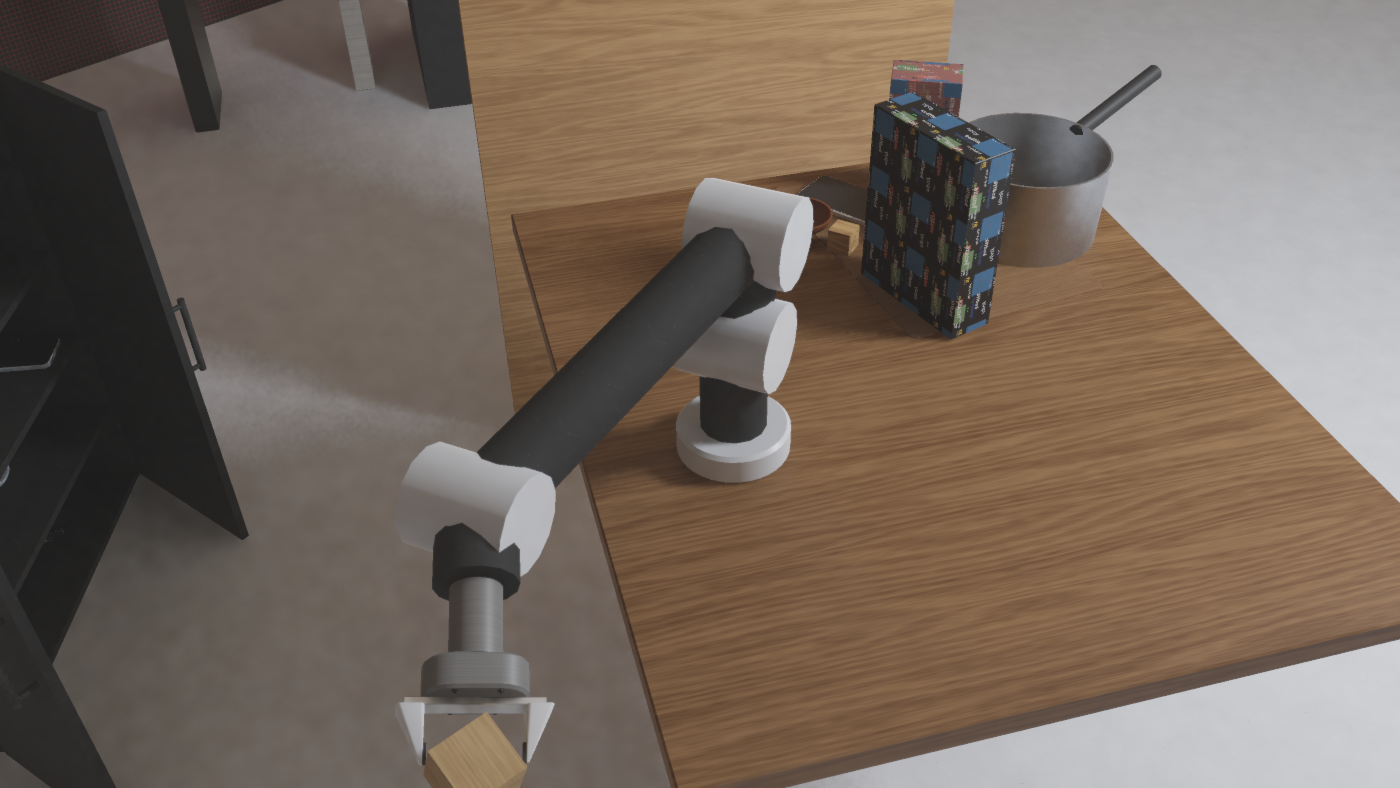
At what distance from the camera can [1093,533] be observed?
4.033 ft

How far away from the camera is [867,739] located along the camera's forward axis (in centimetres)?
104.8

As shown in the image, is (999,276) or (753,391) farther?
(999,276)

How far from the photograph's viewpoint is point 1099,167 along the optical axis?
1.62 metres

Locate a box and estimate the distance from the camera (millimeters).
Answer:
[935,212], 1415 millimeters

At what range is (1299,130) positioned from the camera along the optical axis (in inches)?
128.86

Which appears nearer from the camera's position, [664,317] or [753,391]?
[664,317]

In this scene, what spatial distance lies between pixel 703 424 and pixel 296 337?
5.178 feet

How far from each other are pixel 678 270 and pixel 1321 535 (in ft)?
2.21

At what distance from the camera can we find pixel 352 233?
2940 mm

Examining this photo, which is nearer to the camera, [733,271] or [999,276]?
[733,271]

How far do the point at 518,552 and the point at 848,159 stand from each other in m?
1.35

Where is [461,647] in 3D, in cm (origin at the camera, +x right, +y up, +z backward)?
(-18.2, -19.3, -96.2)

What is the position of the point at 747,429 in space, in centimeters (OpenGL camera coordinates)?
(4.8, -3.6, -127.8)

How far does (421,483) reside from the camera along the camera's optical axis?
102.3 cm

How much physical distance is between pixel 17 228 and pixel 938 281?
1.44 metres

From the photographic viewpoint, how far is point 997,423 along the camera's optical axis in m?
1.36

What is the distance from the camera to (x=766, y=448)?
1.28m
